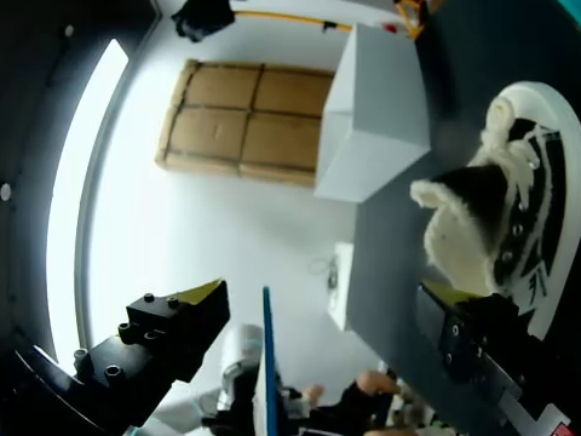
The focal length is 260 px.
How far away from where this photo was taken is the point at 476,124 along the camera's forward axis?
9.75 inches

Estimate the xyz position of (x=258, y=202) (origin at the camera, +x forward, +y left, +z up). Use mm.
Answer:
(1590, 200, 92)

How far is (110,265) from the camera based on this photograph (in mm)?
1538

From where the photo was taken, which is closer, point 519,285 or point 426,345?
point 519,285

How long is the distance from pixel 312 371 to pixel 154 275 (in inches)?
48.32

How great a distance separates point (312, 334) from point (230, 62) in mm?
1925

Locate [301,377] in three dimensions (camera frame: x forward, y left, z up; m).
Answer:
(1.516, -0.042, -1.091)

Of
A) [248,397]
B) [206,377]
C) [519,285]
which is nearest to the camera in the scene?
[519,285]

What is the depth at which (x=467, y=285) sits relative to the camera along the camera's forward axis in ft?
0.581

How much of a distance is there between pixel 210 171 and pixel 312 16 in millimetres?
1513

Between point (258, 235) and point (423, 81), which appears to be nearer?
point (423, 81)

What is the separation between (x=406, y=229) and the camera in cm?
43.5

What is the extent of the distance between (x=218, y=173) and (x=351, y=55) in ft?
4.016

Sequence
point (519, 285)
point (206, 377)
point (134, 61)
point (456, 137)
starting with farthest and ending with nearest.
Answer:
point (134, 61) → point (206, 377) → point (456, 137) → point (519, 285)

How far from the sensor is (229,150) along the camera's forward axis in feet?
4.901

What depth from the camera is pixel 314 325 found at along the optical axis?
1.549 metres

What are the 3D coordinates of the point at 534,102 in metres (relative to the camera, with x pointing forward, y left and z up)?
(0.111, -0.181, 0.084)

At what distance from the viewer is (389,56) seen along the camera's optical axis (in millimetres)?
397

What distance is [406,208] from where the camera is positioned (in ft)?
1.450

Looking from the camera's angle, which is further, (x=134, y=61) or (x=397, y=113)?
(x=134, y=61)

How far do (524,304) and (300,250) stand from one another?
57.86 inches

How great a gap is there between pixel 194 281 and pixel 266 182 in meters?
0.793

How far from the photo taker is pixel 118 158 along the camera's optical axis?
1.601 m
